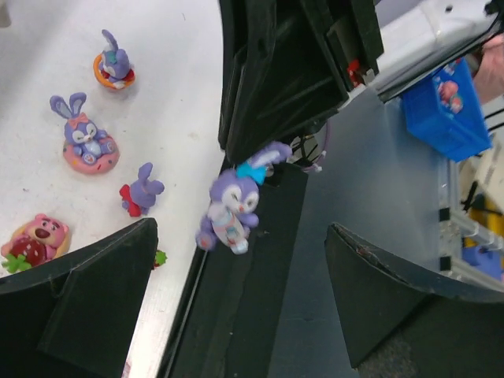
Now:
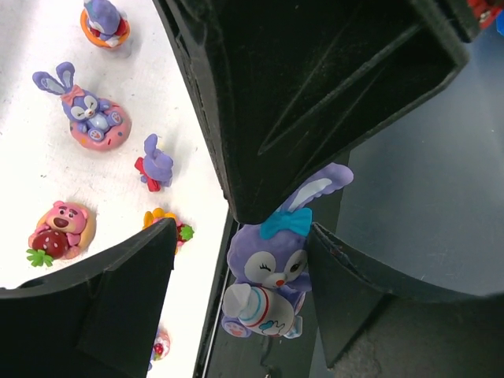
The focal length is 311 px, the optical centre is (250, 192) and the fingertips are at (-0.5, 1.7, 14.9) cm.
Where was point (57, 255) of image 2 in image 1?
[35, 263]
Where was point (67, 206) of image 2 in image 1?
[50, 219]
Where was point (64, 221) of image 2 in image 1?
[45, 232]
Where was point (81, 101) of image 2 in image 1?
[84, 127]
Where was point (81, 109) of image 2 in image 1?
[82, 133]
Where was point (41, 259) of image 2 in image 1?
[16, 266]
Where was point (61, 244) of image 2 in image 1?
[40, 253]
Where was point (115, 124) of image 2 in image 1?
[108, 152]
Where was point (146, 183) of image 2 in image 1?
[127, 209]
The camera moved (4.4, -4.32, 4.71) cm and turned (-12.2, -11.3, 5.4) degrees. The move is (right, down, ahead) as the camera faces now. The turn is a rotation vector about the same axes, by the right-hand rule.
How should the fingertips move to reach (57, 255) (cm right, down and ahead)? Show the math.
Same point in image 1: (35, 263)
Lens distortion: small
With the camera's turn undone = (35, 263) rotated by (12.2, 11.3, -5.4) degrees = (124, 206)
Parallax in x = 124 − 57 = 67 px
Pixels from centre = 124 − 250 = -126 px
Depth = (focal length × move right − pixels from centre × move ahead) / parallax = (311 × 4.4 − (-126) × 4.71) / 67 = (1368.4 − (-593.46)) / 67 = 1961.86 / 67 = 29.3 cm
Right of the camera ≈ -18.4 cm
Down from the camera ≈ 6.0 cm
From the fingertips = (right, down, depth) − fingertips = (-18.4, 6.0, 29.3) − (-0.5, 1.7, 14.9) = (-17.9, 4.3, 14.4) cm
Would the fingertips close on that exact spot? no
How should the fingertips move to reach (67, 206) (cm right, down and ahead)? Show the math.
Same point in image 1: (50, 219)
Lens distortion: small
With the camera's turn undone = (50, 219) rotated by (12.2, 11.3, -5.4) degrees = (128, 167)
Parallax in x = 128 − 67 = 61 px
Pixels from centre = 128 − 250 = -122 px
Depth = (focal length × move right − pixels from centre × move ahead) / parallax = (311 × 4.4 − (-122) × 4.71) / 61 = (1368.4 − (-574.62)) / 61 = 1943.02 / 61 = 31.9 cm
Right of the camera ≈ -19.1 cm
Down from the camera ≈ 1.5 cm
From the fingertips = (right, down, depth) − fingertips = (-19.1, 1.5, 31.9) − (-0.5, 1.7, 14.9) = (-18.6, -0.2, 17.0) cm
Would the fingertips close on that exact spot? no
